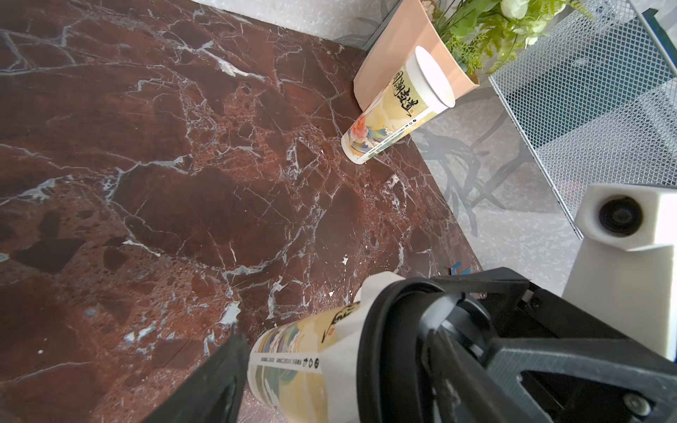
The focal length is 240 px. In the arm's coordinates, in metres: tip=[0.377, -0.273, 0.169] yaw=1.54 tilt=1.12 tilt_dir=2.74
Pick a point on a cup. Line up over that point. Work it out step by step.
Cup: at (417, 94)
Spot straight below the gripper: (225, 352)
Error right in the image ~ 0.139 m
Error up in the image ~ 0.276 m
Image right, in the arm's axes = (cos(yaw), sin(yaw)) = (cos(1.54), sin(1.54)) = (0.031, 1.000)
Image up, in the arm's axes = (-sin(yaw), cos(yaw)) = (-1.000, 0.031)
Move = error right * image right + error up * image up = 0.139 * (0.031, 1.000) + 0.276 * (-1.000, 0.031) = (-0.272, 0.148) m
New position = tip + move = (0.377, -0.273) + (-0.272, 0.148) = (0.105, -0.125) m
Distance to move = sqrt((-0.272)**2 + 0.148**2) = 0.310 m
Already lined up (within 0.02 m)? 0.310 >= 0.02, so no
